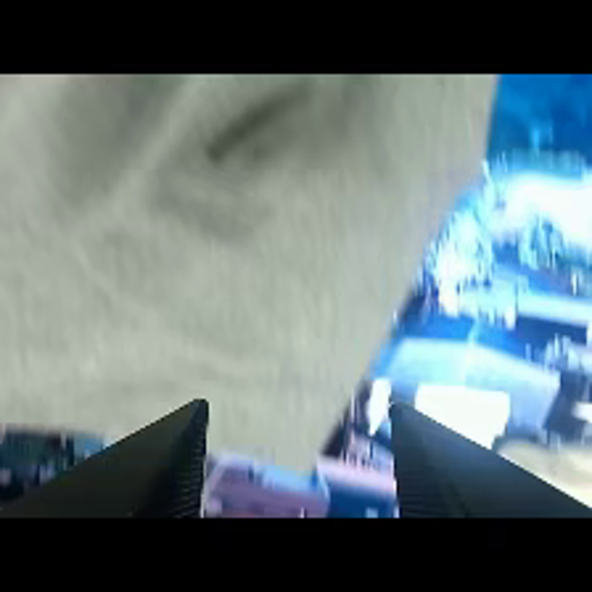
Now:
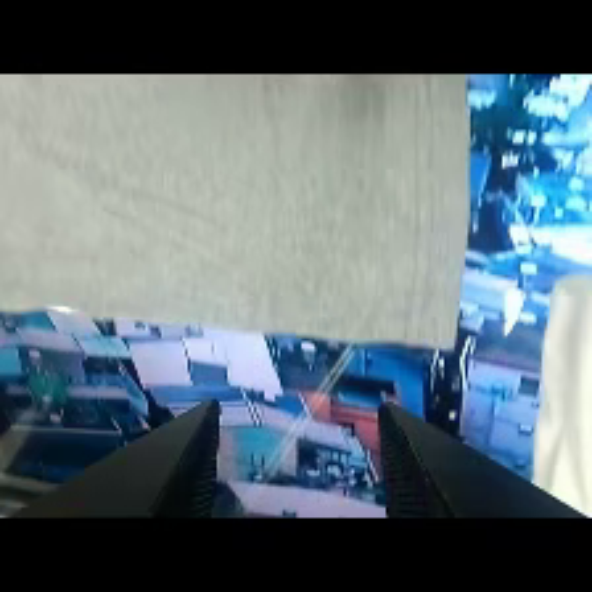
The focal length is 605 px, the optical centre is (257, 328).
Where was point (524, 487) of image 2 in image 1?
on the gripper
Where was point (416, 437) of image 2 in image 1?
on the gripper
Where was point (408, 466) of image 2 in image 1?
on the gripper
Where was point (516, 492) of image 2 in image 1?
on the gripper
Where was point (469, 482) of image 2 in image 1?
on the gripper
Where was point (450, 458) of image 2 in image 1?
on the gripper
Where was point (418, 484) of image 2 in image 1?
on the gripper
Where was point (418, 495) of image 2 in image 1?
on the gripper
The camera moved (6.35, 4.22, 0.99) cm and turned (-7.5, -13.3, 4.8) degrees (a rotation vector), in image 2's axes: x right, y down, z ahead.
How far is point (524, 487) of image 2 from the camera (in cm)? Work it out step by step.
Same point in image 1: it moves with the camera, so can't triangulate
Depth ≈ 11.2 cm
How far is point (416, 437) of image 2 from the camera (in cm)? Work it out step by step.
Same point in image 1: it moves with the camera, so can't triangulate
Depth ≈ 13.9 cm
